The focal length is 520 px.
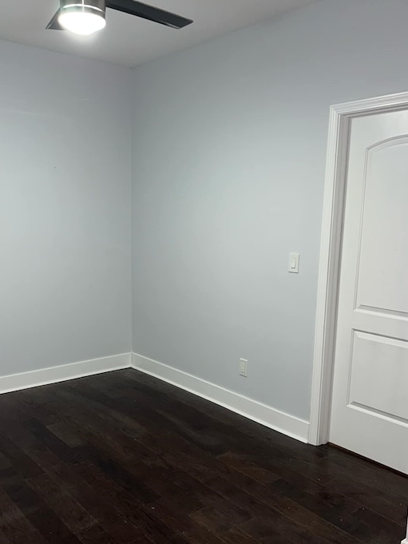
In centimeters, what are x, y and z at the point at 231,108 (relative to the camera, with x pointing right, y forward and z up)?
(19, 365, 113)

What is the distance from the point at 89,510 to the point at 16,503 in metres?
0.37

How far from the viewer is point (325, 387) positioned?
319cm

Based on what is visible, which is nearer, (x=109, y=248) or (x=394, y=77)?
(x=394, y=77)

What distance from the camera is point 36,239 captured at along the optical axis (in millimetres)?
4102

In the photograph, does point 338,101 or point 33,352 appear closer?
point 338,101

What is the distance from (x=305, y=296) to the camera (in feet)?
10.6

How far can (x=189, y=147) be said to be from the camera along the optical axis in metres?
4.02

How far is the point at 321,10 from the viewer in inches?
119

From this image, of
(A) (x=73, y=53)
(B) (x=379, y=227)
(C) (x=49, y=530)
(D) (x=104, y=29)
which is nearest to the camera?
(C) (x=49, y=530)

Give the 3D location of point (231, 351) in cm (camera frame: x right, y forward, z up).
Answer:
(20, 380, -58)

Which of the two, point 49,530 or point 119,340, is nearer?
point 49,530

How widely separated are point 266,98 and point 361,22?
0.74 m

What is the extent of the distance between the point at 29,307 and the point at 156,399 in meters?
1.26

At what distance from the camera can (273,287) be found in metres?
3.45

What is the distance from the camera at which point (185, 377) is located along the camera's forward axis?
4209 mm

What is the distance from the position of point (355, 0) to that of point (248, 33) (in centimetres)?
81

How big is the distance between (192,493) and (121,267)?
2433 mm

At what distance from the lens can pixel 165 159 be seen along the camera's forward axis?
4.26 metres

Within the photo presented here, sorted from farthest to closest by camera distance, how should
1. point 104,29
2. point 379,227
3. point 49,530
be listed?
point 104,29
point 379,227
point 49,530

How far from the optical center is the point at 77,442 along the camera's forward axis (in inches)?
126

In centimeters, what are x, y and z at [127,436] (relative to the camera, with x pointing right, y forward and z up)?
(-49, 330, -106)

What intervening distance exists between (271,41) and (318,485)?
2661 millimetres
